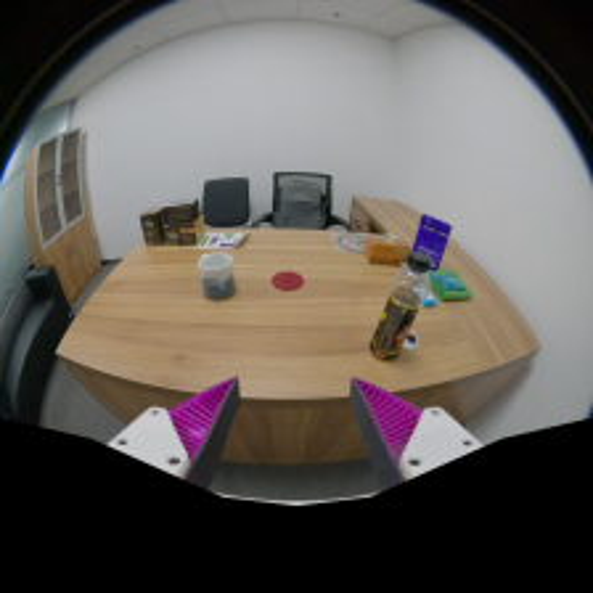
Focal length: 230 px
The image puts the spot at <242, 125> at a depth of 58 inches.
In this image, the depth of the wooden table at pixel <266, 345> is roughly 18 inches.
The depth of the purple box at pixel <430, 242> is 28 inches.
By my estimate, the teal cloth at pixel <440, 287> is 25 inches from the camera.
